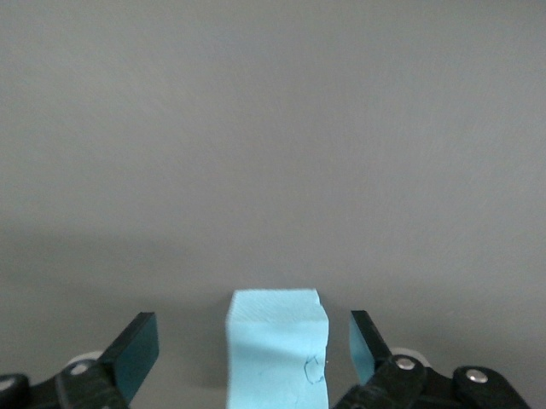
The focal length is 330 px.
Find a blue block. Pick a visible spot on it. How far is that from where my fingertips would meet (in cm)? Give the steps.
Where the fingertips would meet: at (254, 333), depth ≈ 16.4 cm
Blue block: at (275, 327), depth ≈ 19.9 cm
Forward = object depth − fingertip depth = 19.9 − 16.4 = 3.5 cm
Right of the fingertips ≈ 1.1 cm
Down from the fingertips ≈ 1.0 cm
Total distance = √(forward² + right² + down²) = √(3.5² + 1.1² + 1.0²) = 3.8 cm
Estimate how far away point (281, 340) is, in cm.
20.0
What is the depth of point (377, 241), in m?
0.240
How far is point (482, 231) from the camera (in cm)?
24.0
